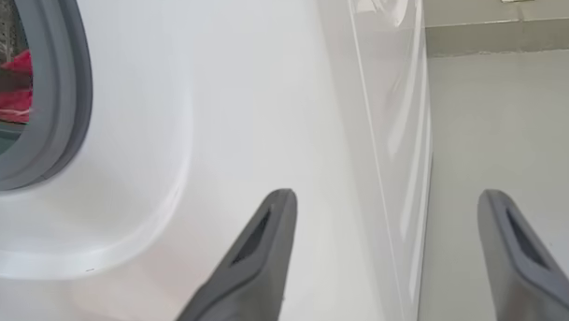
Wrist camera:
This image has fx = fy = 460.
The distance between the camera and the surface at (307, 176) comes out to 23.9 cm.
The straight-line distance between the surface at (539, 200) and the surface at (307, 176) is 47.6 cm.
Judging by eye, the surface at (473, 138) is 69.8 cm from the camera.
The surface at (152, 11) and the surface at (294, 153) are 9.4 cm apart.
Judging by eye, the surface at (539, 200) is 57.6 cm from the camera.
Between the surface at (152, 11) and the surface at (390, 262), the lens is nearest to the surface at (152, 11).
